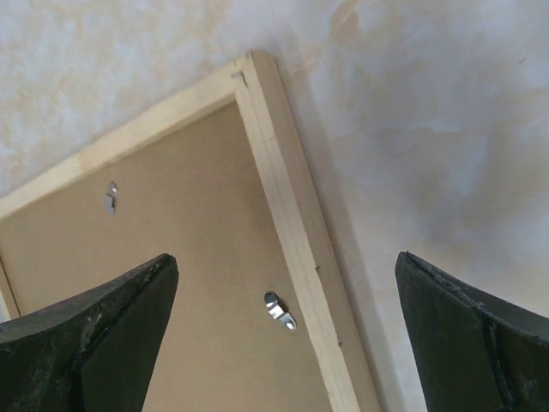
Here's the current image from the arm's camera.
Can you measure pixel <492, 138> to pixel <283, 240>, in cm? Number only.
10.0
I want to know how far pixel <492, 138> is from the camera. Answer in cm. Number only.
13.6
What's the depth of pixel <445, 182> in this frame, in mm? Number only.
148
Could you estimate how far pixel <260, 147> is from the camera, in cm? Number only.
17.6
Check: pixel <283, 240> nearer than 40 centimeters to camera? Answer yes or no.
yes
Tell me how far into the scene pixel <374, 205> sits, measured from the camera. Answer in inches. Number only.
6.5
